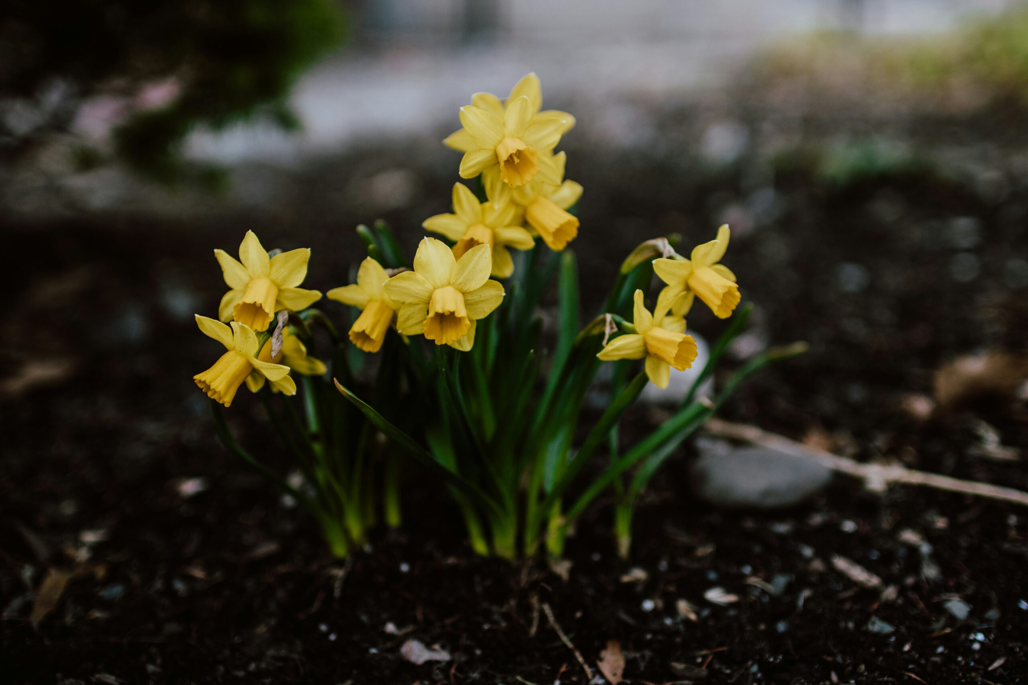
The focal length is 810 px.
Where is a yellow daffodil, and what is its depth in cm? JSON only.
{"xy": [510, 135], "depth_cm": 30.3}
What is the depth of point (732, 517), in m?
0.429
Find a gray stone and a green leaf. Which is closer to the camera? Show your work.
Gray stone: at (757, 476), depth ≈ 43.1 cm
Green leaf: at (417, 449), depth ≈ 32.9 cm
Compare the depths: 32.9 < 43.1
Closer: green leaf
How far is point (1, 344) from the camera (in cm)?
61.2
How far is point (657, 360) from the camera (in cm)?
31.5
